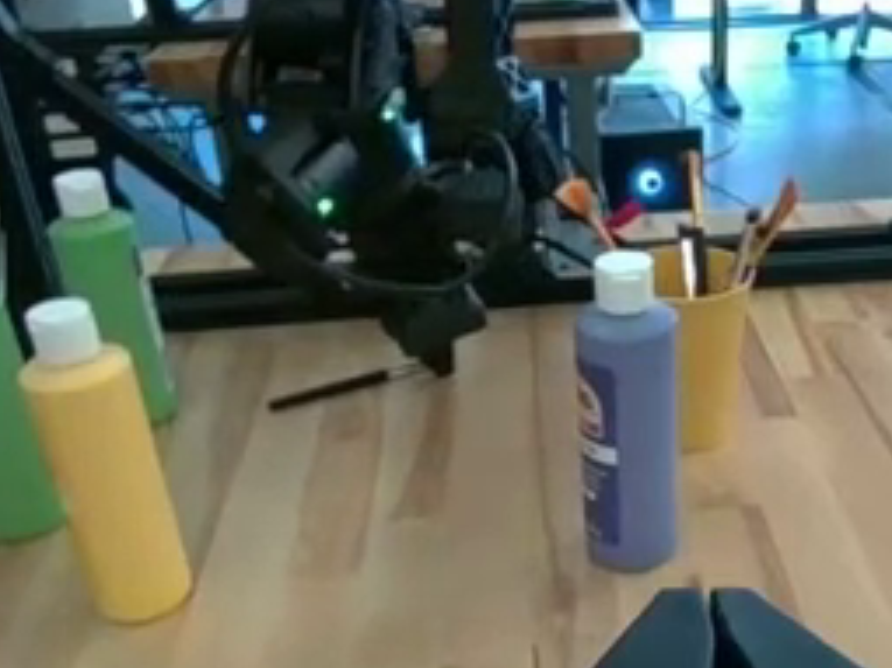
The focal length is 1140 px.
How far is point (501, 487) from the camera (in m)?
0.668
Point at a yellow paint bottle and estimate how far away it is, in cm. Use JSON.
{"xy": [78, 379], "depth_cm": 50.2}
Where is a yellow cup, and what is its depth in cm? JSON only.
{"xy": [715, 316], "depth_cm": 64.1}
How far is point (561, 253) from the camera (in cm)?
90.3
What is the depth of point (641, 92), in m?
2.337
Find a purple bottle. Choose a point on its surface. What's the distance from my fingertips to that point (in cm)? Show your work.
Where the fingertips would meet: at (729, 653), depth: about 10.9 cm
Purple bottle: at (631, 327), depth: about 52.8 cm
Ahead = object depth - fingertip depth = 52.8 - 10.9 = 41.9 cm
Right of the fingertips: about -0.5 cm
Down from the fingertips: about -8.0 cm
Distance = sqrt(ahead^2 + right^2 + down^2) = sqrt(41.9^2 + (-0.5)^2 + (-8.0)^2) = 42.7 cm
